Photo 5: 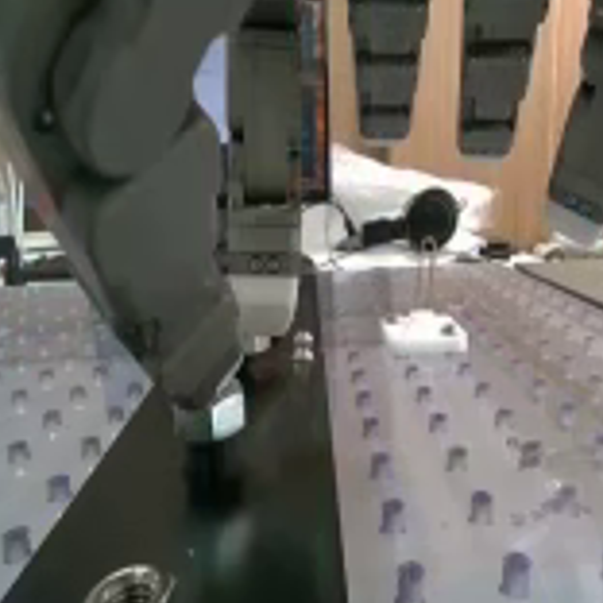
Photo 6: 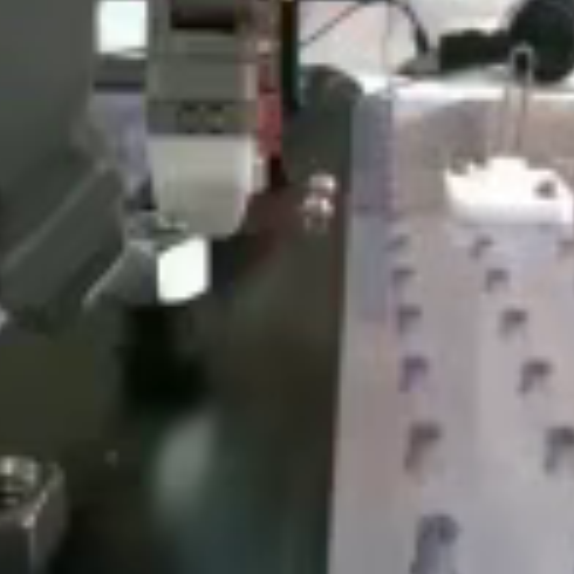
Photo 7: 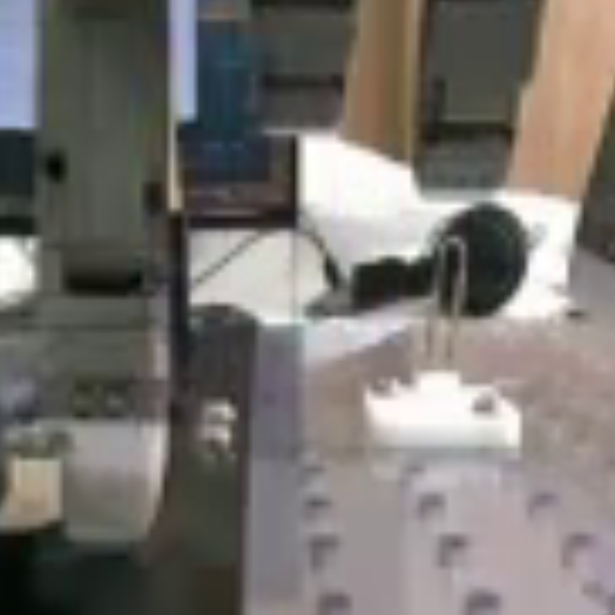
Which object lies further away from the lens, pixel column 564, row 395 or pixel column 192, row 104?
pixel column 192, row 104
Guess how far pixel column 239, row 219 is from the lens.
43.2 in
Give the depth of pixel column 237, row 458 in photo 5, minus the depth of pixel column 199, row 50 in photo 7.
-37.6 in
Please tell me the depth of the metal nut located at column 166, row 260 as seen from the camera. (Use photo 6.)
5.6 in
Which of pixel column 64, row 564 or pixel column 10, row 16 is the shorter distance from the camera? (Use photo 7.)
pixel column 64, row 564
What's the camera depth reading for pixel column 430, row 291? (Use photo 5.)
15.2 in
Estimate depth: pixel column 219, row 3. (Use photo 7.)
43.7 in
